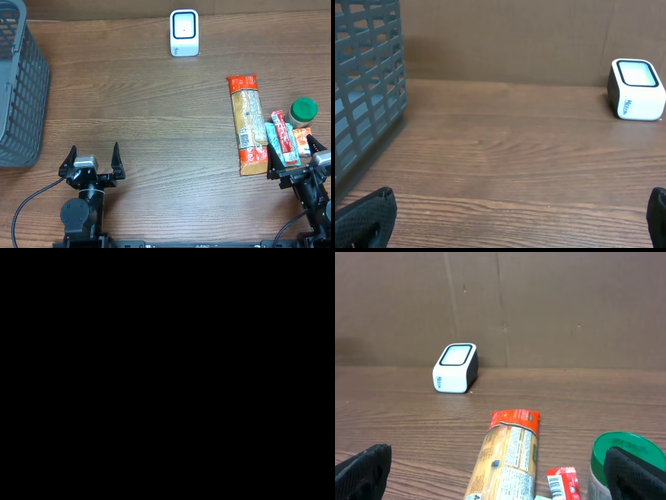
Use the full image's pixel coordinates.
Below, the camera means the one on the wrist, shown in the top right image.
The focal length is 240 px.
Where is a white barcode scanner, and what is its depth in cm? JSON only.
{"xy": [636, 89], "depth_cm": 45.3}
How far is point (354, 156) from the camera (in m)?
0.29
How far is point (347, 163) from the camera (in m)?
0.28
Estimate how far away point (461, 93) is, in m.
0.56
